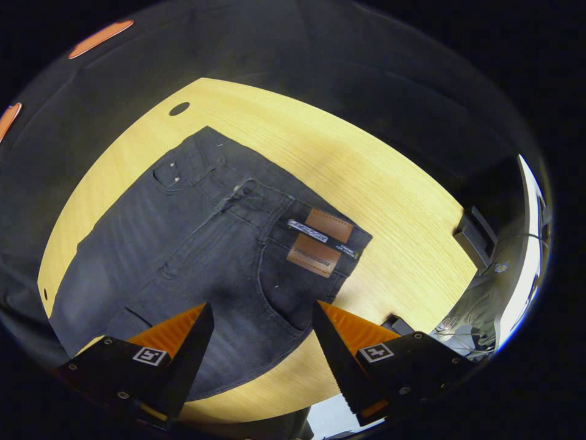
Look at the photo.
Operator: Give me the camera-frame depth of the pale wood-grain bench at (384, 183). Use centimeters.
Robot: About 23.7 cm
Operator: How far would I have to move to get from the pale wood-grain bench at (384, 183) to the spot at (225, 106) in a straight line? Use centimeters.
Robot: About 32.6 cm
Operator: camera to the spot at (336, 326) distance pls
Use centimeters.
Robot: About 10.5 cm
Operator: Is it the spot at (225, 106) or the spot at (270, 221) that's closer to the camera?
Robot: The spot at (270, 221)
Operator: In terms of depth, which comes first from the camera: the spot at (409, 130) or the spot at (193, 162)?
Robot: The spot at (193, 162)
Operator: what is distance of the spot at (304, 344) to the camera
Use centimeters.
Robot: About 16.7 cm
